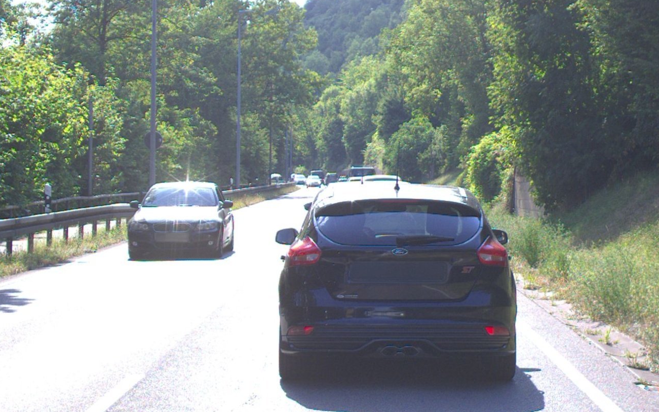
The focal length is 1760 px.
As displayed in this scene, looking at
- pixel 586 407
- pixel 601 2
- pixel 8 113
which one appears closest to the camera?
pixel 586 407

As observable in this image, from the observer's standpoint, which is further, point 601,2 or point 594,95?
point 594,95

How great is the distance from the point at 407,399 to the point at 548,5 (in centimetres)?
2850

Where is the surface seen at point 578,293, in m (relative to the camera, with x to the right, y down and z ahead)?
(3.09, 1.08, 21.77)

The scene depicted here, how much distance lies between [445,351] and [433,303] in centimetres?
35

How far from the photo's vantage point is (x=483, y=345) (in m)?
12.4

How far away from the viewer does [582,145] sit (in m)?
39.2

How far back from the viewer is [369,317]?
12.4 meters

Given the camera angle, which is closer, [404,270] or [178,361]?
[404,270]

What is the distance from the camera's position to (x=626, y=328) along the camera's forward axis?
683 inches

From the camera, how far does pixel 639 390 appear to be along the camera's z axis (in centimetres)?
1246

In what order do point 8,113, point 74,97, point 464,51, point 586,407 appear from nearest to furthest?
point 586,407, point 8,113, point 74,97, point 464,51

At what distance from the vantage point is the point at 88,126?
180ft

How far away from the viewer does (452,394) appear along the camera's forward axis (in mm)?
12295

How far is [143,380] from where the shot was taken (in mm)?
13238

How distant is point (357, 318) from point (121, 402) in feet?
5.70

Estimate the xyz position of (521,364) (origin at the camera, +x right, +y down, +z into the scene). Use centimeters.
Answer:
(141, 115, 1284)

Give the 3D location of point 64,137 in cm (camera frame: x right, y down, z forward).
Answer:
(-803, -206, 5354)

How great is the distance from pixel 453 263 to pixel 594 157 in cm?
2693

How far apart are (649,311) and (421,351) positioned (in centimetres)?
634

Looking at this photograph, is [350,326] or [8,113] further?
[8,113]

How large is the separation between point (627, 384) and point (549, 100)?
89.9 ft

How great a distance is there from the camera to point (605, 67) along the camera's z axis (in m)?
39.0
